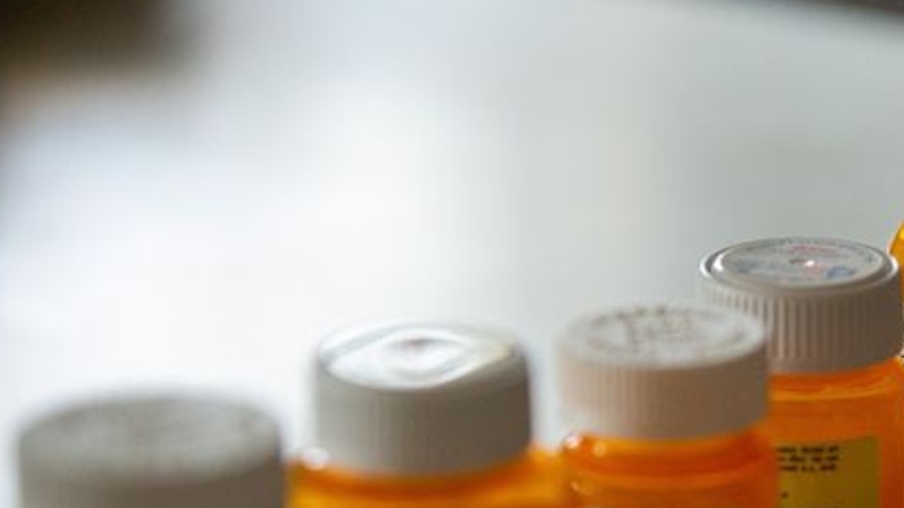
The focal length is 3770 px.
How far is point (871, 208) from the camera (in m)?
1.063
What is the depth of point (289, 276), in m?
1.038
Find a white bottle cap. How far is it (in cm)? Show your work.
Position in the image: (153, 475)
Opposite edges: (20, 473), (284, 479)
Size in the image = sqrt((284 - 20)^2 + (479 - 473)^2) = 264 px
Actual size ≈ 4.0 cm
Depth = focal length * actual size / size in the image = 3770 * 4.0 / 264 = 57.1 cm
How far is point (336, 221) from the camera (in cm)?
108.6
